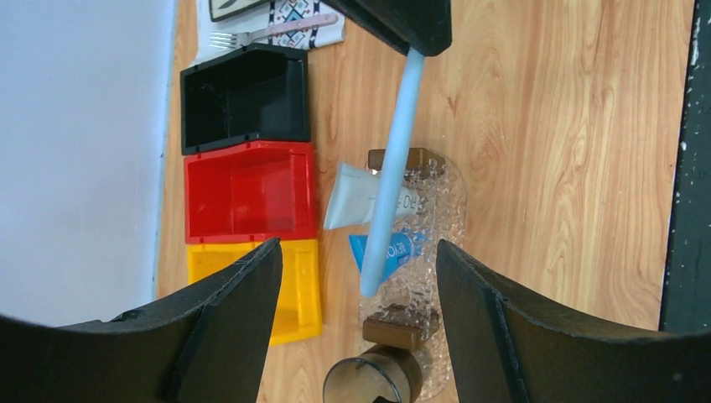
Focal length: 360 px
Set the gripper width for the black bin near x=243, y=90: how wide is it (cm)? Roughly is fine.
Close to 12 cm.
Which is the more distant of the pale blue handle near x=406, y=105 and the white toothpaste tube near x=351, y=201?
That's the white toothpaste tube.
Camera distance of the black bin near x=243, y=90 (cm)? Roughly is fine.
It's roughly 55 cm from the lens.
